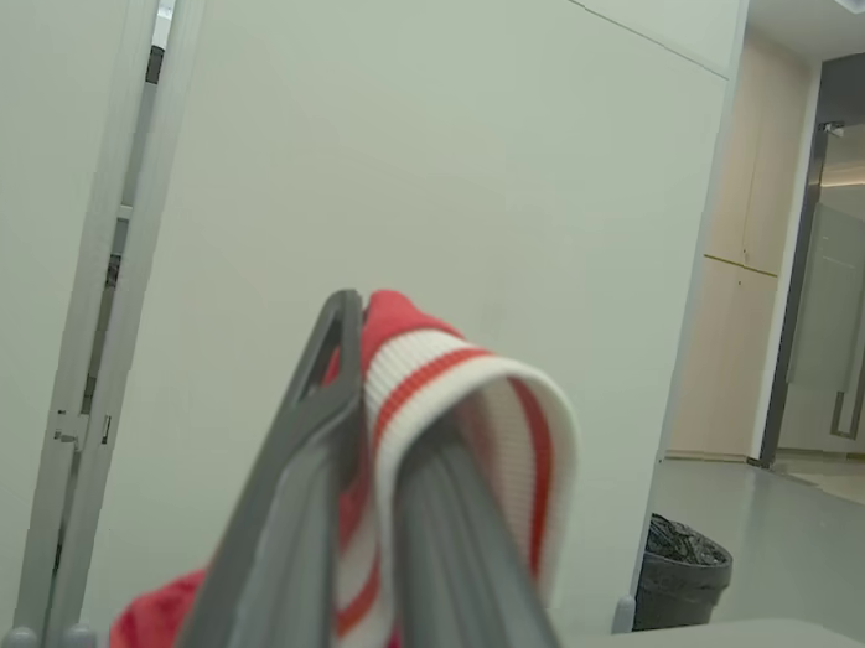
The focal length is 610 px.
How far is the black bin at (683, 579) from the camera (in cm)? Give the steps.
Actual span ≈ 16.9 cm
Endpoints: (641, 571), (725, 587)
Apparent span = √((725 - 641)² + (587 - 571)²) = 86 px
Depth = focal length × actual span / apparent span = 610 × 16.9 / 86 = 119.9 cm
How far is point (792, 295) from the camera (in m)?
3.793
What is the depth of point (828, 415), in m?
3.904
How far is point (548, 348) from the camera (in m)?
1.013
